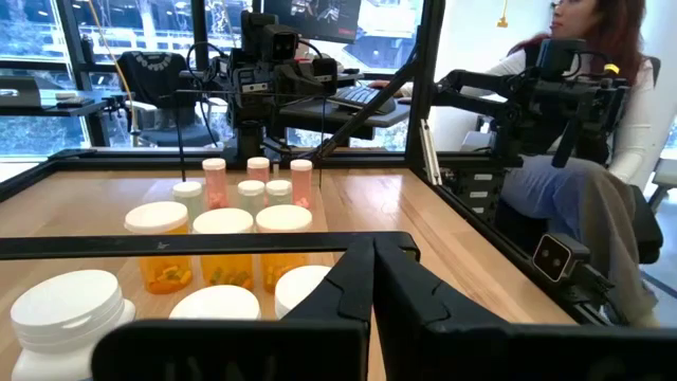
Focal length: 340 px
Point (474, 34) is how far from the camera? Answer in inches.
98.7

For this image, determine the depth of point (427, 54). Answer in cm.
68.9

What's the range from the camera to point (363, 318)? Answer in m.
0.059

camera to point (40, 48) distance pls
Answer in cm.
294.4

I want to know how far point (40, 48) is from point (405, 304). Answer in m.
4.100

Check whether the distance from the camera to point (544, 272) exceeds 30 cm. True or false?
True.

